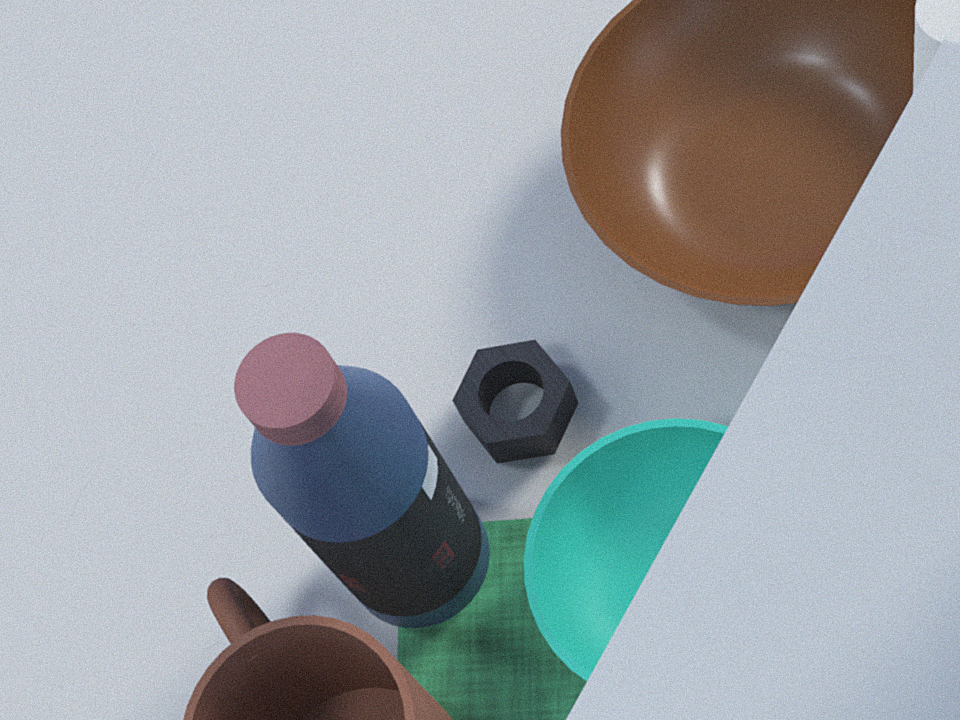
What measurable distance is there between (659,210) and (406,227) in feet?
0.34

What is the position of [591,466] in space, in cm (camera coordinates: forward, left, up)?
(60.4, -3.9, -3.8)

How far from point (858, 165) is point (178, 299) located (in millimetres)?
277

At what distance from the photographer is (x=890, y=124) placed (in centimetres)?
65.7

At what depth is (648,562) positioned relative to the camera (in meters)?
0.61

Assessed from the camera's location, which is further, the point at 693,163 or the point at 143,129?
the point at 143,129

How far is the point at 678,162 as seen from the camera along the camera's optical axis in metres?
0.67

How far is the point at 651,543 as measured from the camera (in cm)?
61.0

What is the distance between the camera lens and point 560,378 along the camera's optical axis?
2.057 feet

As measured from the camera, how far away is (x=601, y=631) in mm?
596

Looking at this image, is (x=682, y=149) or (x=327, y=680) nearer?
(x=327, y=680)

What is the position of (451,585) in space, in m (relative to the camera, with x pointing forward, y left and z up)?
(0.597, 0.010, -0.079)

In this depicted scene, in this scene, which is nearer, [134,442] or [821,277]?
[821,277]

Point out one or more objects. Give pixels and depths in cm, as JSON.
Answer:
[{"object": "bowl", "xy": [733, 135], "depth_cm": 67.4}, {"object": "bottle", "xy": [361, 482], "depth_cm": 51.2}]

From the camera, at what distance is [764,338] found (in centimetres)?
63.9

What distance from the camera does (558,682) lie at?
60.0 cm

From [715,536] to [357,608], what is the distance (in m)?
0.34

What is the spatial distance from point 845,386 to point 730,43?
392 mm
